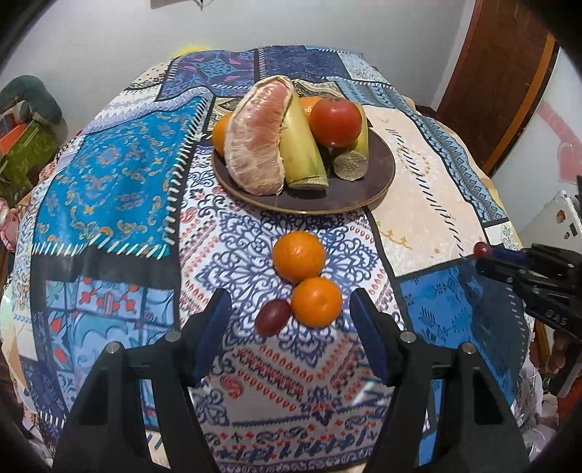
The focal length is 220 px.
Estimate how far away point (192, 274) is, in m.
0.156
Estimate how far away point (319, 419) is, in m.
0.105
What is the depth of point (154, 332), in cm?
12.8
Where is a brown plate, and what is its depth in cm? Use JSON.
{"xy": [344, 196], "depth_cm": 19.6}
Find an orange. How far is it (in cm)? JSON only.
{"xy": [316, 301], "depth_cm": 13.3}
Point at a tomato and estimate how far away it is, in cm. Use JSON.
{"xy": [336, 123], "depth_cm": 16.6}
